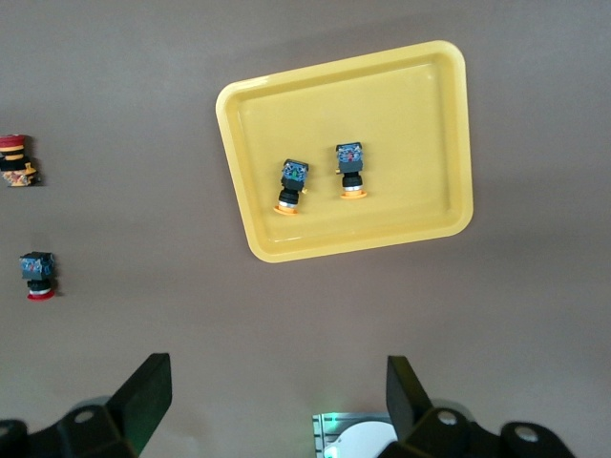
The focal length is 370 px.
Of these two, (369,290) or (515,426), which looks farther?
(369,290)

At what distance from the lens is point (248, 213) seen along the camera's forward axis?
55.4cm

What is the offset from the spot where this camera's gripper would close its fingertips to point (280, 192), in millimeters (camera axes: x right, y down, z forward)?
(-30, -115, 376)

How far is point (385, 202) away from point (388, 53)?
20.6cm

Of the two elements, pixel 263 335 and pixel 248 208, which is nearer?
pixel 248 208

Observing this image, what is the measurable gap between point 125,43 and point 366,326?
0.56 m

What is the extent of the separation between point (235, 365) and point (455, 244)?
43.8 centimetres

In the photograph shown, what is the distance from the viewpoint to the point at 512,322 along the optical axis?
2.006ft

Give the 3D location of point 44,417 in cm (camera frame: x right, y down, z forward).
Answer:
(-53.1, 37.7, 73.9)

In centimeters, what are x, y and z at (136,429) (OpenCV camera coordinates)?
(-5.6, 6.5, 11.9)

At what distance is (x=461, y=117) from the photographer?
49.5cm

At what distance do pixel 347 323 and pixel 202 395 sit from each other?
0.32m

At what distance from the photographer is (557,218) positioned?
0.55 m

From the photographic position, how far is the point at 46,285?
61.3 centimetres

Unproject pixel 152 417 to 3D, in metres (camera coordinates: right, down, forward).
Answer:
(-0.056, 0.067, 0.131)

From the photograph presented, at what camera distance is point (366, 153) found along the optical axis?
0.54 meters

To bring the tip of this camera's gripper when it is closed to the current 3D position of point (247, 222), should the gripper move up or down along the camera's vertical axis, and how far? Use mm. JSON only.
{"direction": "up", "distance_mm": 71}

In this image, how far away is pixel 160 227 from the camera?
0.59 m

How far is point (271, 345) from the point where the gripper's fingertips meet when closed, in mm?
513

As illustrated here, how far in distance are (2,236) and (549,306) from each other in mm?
916

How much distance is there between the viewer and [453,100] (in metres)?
0.49

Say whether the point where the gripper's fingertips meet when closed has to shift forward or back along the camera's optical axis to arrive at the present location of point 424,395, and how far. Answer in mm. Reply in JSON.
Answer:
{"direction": "back", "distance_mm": 46}

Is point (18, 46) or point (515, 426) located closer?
point (515, 426)

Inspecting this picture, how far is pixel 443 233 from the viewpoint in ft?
1.77

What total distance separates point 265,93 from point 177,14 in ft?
0.51
